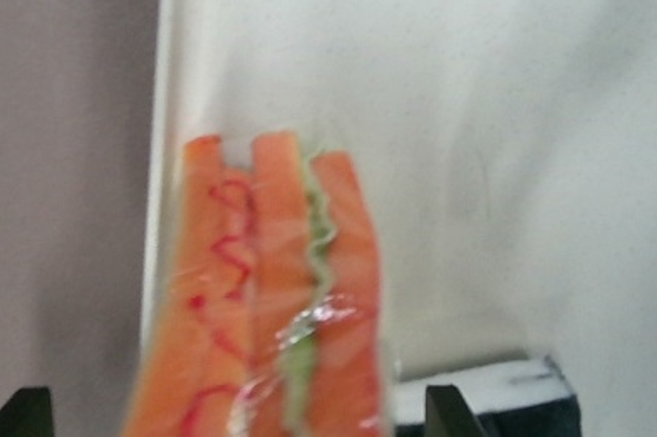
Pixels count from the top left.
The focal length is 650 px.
sideways move to the tray @ x=558, y=61 (centimetres)	8.5 right
gripper line to the tray @ x=558, y=61, vertical (wrist cam) (centimetres)	8.0 up
